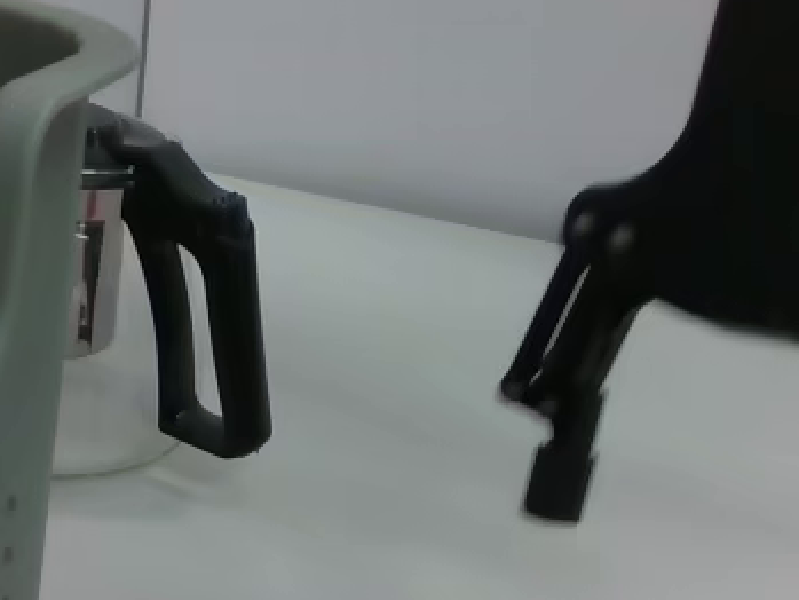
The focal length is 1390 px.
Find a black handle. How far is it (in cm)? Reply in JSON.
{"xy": [172, 211], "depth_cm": 45.1}
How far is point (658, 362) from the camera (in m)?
0.659
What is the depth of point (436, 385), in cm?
60.5
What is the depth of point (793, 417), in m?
0.617
